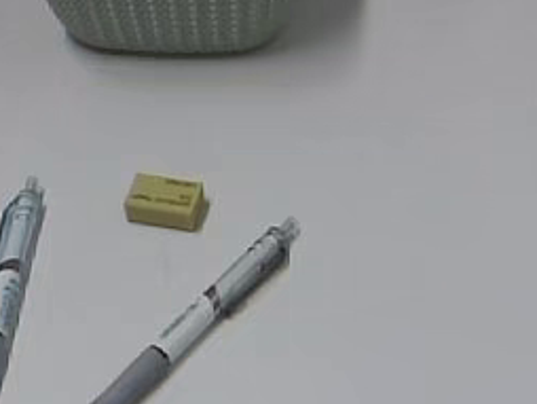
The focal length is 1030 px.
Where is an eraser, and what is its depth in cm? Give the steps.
Location: (170, 202)
Opposite edges: (128, 196), (206, 208)
Span in the image = √((206 − 128)² + (208 − 196)²) = 79 px
Physical span ≈ 3.5 cm
Depth = focal length × physical span ÷ span in the image = 1030 × 3.5 ÷ 79 = 45.6 cm
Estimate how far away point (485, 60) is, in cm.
53.4
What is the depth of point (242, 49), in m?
0.538
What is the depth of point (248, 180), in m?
0.483
